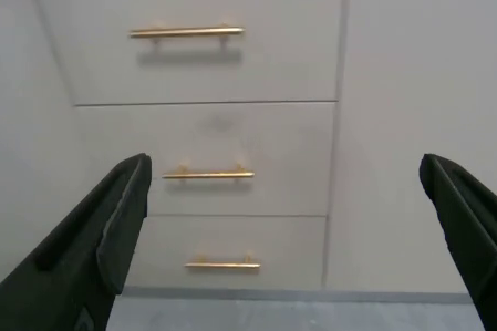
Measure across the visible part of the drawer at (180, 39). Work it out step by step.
Actual size ~ 36.9 cm
Edge pixels: (52, 39), (338, 39)
Size in pixels = 338 - 52 = 286 px
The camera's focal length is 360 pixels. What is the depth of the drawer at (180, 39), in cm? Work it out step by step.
Depth = focal length * actual size / size in pixels = 360 * 36.9 / 286 = 46.4 cm
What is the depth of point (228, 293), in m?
0.83
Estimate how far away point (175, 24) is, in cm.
45.0
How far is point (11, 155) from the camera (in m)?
0.59
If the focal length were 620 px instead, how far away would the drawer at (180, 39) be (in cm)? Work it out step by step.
Depth = focal length * actual size / size in pixels = 620 * 36.9 / 286 = 80.0 cm
